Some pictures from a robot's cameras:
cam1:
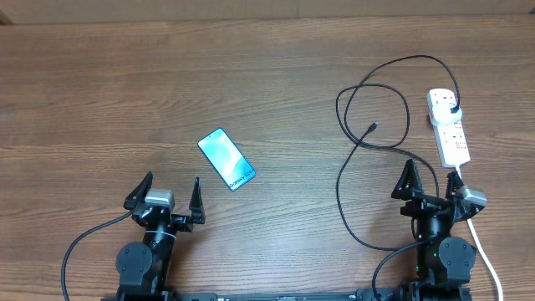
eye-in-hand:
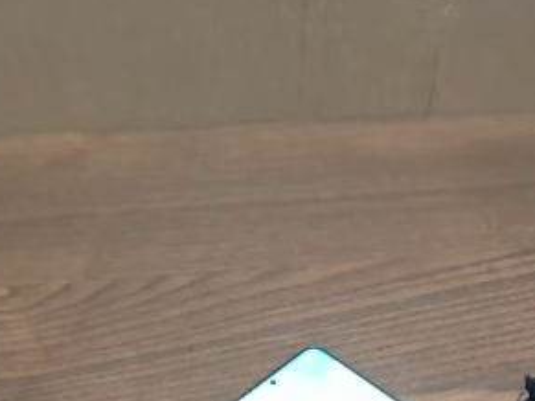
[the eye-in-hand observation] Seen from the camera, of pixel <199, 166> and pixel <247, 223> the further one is pixel <199, 166>.
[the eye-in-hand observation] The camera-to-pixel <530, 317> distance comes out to 37.5cm.
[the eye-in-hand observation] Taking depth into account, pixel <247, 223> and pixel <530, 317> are 20.4cm apart.
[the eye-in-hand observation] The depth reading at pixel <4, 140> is 57.9cm.
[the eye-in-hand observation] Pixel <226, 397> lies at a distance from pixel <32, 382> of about 10.6cm.
